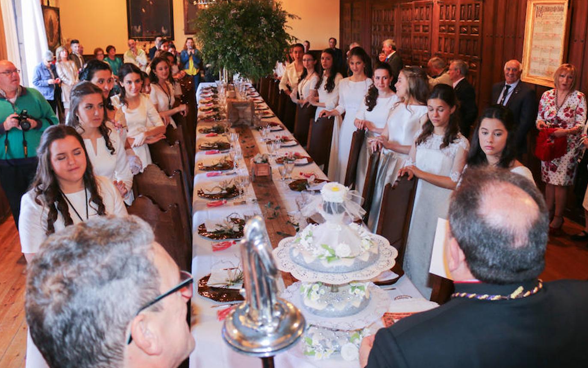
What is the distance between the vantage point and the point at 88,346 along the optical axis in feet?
3.61

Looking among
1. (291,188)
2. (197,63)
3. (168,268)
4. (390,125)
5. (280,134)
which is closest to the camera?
(168,268)

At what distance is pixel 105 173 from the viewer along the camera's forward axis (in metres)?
3.69

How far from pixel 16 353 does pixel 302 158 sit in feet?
8.69

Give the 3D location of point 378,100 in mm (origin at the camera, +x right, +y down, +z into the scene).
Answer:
(831, -827, 5279)

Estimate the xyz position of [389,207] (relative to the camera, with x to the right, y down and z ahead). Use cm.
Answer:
(55, 14, 307)

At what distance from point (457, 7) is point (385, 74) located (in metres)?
4.61

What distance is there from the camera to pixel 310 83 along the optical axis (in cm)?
735

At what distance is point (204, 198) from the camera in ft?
12.4

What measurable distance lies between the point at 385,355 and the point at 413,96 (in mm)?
3499

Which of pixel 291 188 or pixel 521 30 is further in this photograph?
pixel 521 30

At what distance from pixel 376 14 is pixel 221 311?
12.4m

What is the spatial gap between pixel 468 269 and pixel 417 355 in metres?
0.26

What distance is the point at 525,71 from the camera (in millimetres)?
6833

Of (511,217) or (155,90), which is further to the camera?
(155,90)

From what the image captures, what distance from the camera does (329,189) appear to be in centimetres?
209

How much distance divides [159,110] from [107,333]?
19.2 ft

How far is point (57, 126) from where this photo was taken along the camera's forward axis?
2.71 metres

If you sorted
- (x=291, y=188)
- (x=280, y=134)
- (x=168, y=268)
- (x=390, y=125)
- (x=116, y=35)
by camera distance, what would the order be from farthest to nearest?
(x=116, y=35)
(x=280, y=134)
(x=390, y=125)
(x=291, y=188)
(x=168, y=268)

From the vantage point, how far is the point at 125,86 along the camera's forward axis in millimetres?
5046

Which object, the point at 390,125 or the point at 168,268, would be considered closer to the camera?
the point at 168,268

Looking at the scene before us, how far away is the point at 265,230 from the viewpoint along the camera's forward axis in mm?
3112

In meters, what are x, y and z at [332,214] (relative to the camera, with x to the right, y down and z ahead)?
(0.15, 0.11, 2.04)
